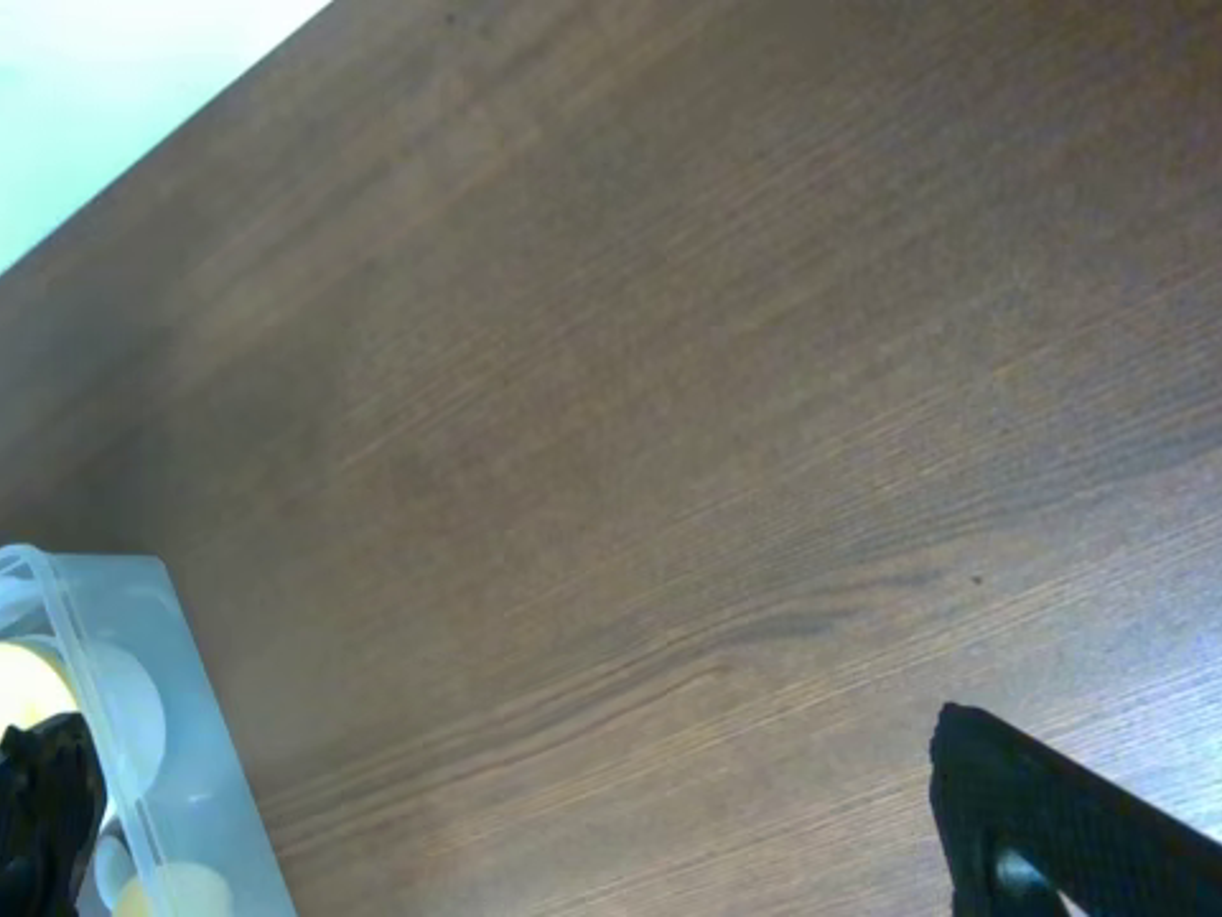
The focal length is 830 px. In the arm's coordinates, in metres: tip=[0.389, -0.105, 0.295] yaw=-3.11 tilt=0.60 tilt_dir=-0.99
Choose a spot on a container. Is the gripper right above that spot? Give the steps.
Container: at (87, 602)
Spot straight below the gripper: (722, 581)
Offset right in the picture: about -0.305 m
Offset up in the picture: about -0.016 m
Picture right, in the arm's axes = (cos(yaw), sin(yaw)) = (cos(-3.11), sin(-3.11)) = (-1.000, -0.032)
Picture up, in the arm's axes = (-sin(yaw), cos(yaw)) = (0.032, -1.000)
Move = offset right * picture right + offset up * picture up = -0.305 * (-1.000, -0.032) + (-0.016) * (0.032, -1.000) = (0.304, 0.026) m
Goal = tip + move = (0.389, -0.105) + (0.304, 0.026) = (0.693, -0.079) m
Distance to move = sqrt(0.304^2 + 0.026^2) = 0.305 m
Lined up (within 0.02 m)? 0.305 >= 0.02, so no
